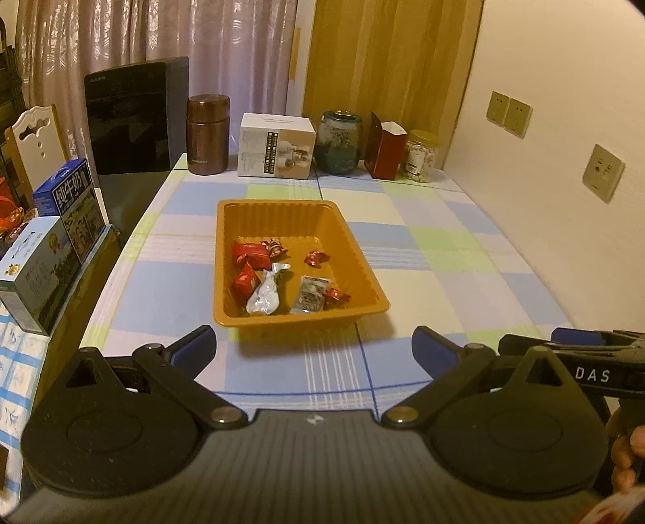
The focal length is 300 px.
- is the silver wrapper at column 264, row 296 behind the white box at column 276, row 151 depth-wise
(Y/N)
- N.
